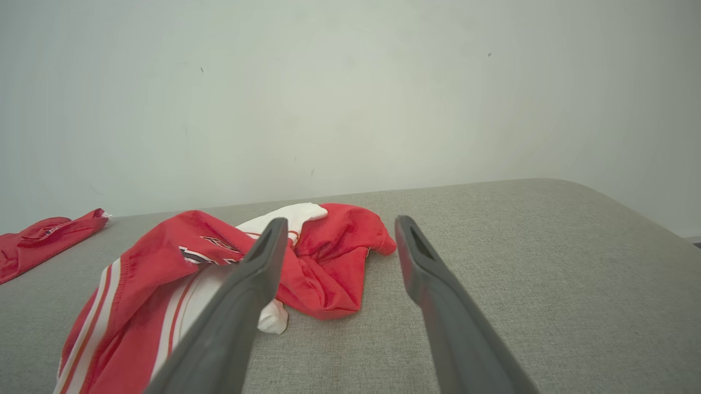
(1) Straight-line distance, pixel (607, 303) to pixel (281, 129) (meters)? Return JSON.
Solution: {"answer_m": 0.575}
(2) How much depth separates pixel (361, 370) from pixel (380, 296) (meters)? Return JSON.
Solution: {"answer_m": 0.052}
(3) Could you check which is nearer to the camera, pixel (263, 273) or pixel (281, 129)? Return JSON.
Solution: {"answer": "pixel (263, 273)"}
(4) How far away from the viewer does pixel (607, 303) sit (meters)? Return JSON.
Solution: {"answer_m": 0.216}
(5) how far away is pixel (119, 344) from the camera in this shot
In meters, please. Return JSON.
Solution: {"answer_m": 0.209}
